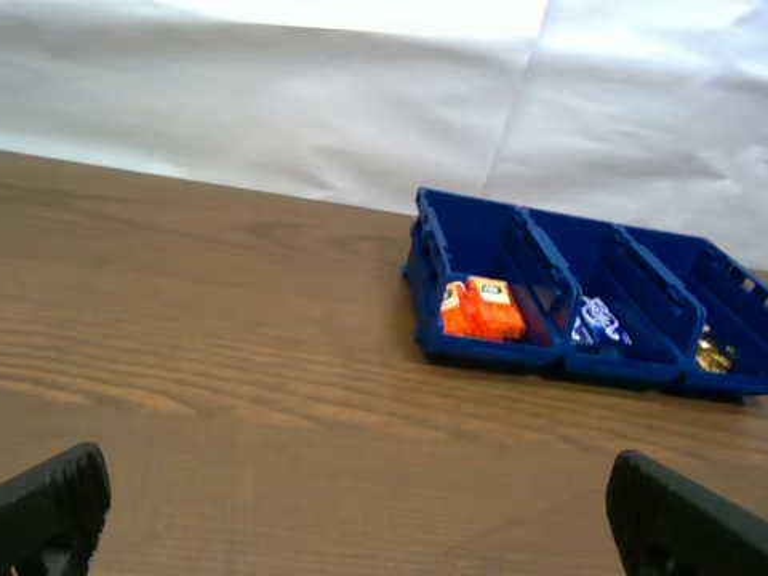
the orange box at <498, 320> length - 5.3 centimetres
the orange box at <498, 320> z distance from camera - 39.8 centimetres
